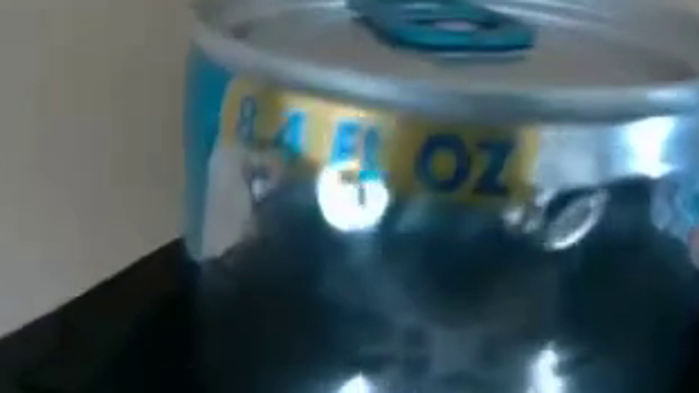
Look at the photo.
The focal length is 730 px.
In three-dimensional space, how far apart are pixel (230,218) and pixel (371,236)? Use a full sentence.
A string stretched from pixel (230,218) to pixel (371,236) would measure 15 mm.
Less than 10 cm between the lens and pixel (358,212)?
Yes
